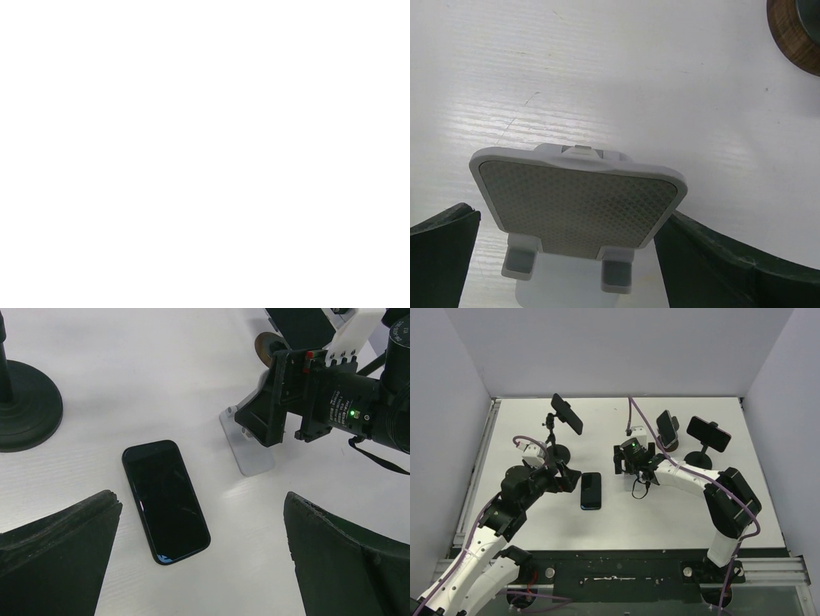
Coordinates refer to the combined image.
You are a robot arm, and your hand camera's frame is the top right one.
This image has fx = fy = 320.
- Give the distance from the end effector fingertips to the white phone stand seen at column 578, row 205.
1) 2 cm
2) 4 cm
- 2
